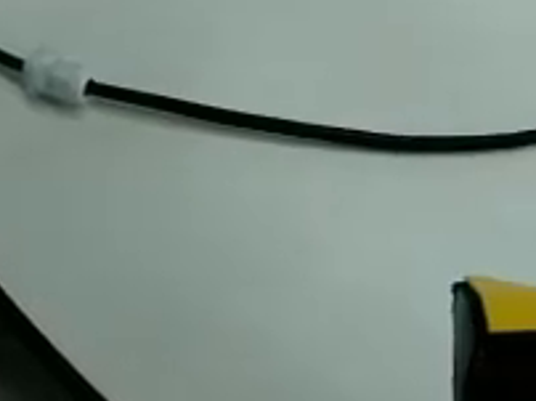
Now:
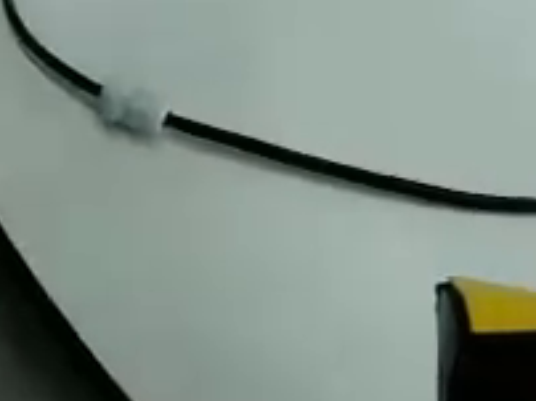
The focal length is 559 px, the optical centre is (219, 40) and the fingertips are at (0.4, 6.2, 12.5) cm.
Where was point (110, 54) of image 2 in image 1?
[37, 31]
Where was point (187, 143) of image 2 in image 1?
[110, 109]
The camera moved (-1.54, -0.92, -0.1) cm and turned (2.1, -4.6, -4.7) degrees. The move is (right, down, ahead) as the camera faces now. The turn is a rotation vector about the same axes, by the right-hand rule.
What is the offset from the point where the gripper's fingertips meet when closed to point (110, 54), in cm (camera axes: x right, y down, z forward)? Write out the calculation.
Match in image 1: (37, 31)
Lens distortion: too large to triangulate
Estimated depth ≈ 28.9 cm
Right of the camera = (x − centre x) × depth / focal length = (110 − 219) × 28.9 / 559 = -5.6 cm
Down from the camera = (y − centre y) × depth / focal length = (54 − 40) × 28.9 / 559 = 0.7 cm
Offset = (right, down, depth) − fingertips = (-5.6, 0.7, 28.9) − (0.4, 6.2, 12.5) = (-6.0, -5.5, 16.4) cm
Would the fingertips close on that exact spot? no
